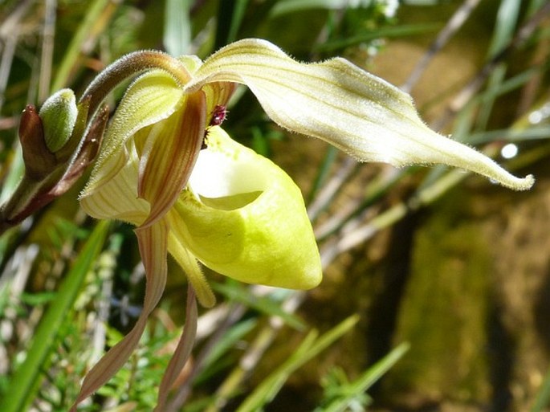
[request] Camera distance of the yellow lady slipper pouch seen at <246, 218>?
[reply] About 20.4 centimeters from the camera.
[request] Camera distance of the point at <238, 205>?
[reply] About 20.8 centimeters from the camera.
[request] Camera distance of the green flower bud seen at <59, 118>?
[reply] About 18.2 centimeters from the camera.
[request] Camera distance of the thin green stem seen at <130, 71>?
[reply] About 18.7 centimeters from the camera.
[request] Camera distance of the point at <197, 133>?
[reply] About 19.6 centimeters from the camera.
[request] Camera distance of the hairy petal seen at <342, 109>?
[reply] About 18.0 centimeters from the camera.
